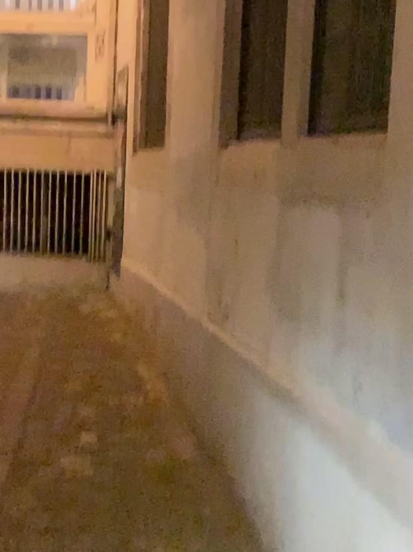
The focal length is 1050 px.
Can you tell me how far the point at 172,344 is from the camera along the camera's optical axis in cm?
418

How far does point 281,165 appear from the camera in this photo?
2.85 metres

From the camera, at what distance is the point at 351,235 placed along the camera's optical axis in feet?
7.52

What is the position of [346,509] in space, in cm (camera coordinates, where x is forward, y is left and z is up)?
(221, -29, -49)

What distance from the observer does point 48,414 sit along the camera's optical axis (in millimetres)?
4021

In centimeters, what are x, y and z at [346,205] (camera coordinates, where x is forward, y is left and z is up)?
(234, -31, 16)

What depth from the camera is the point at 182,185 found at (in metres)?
4.08

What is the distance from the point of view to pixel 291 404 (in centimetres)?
262

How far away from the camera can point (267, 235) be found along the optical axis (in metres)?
2.95

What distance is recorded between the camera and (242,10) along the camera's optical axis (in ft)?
11.1

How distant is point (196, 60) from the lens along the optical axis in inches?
150
